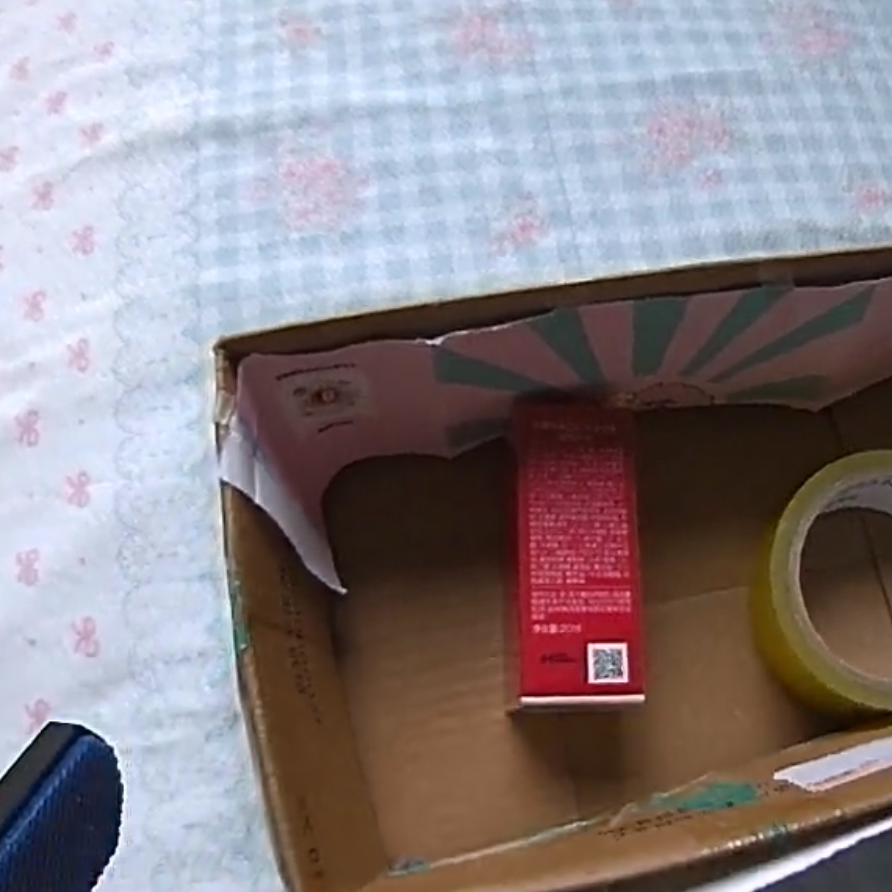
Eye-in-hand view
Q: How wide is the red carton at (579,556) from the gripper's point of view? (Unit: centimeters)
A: 4.2 centimeters
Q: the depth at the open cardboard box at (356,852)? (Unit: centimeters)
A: It's about 28.1 centimeters away.
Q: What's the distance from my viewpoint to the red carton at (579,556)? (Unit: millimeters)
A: Somewhere near 321 millimeters.
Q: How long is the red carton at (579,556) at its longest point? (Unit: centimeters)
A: Around 10.6 centimeters long.
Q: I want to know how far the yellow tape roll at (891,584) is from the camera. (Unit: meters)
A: I'd estimate 0.365 meters.
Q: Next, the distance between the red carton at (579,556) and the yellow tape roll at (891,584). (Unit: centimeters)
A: That's roughly 13.6 centimeters.
